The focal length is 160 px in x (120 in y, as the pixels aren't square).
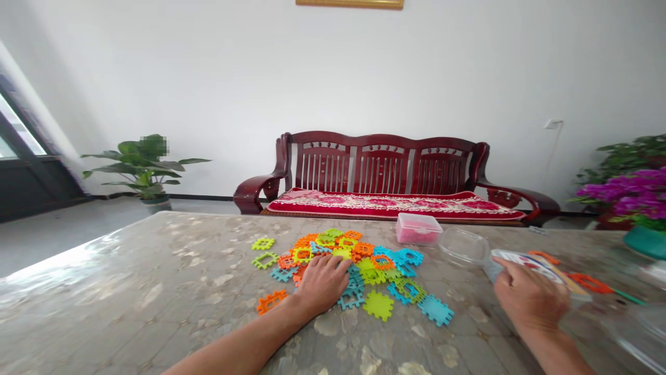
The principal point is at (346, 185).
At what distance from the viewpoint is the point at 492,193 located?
127.4cm

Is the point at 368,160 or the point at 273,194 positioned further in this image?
the point at 368,160

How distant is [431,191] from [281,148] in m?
1.359

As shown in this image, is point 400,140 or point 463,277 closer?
point 463,277

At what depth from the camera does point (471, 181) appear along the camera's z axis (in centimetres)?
142.4

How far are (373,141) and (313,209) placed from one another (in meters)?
0.892

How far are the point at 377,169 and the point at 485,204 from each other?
0.880 metres

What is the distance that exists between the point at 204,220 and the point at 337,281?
595mm

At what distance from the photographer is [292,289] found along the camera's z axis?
349 mm

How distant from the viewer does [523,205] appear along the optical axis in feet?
3.426

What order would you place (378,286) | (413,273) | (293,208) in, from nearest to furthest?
(378,286) < (413,273) < (293,208)

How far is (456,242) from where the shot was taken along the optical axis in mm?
496

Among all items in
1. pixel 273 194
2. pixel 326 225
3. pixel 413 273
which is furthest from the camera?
pixel 273 194

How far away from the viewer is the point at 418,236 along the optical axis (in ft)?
1.686

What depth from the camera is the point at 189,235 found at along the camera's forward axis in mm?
527

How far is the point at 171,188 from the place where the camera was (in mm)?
1424

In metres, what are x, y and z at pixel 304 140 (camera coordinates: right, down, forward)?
(-0.342, -0.492, 1.346)

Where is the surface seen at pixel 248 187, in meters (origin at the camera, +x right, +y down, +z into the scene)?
(-0.541, 0.019, 0.908)

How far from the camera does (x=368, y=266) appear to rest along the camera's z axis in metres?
0.404

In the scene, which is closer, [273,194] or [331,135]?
[273,194]

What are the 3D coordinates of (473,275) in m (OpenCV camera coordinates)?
(0.326, 0.305, 0.417)

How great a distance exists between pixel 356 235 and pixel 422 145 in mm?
1223

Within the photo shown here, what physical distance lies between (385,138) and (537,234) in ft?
3.727
